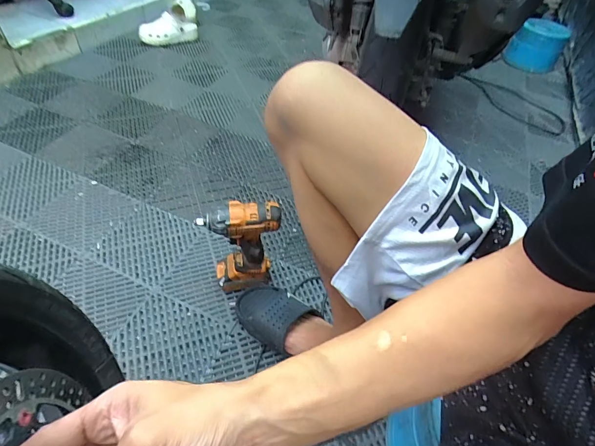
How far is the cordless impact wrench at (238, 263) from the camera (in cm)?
71.1
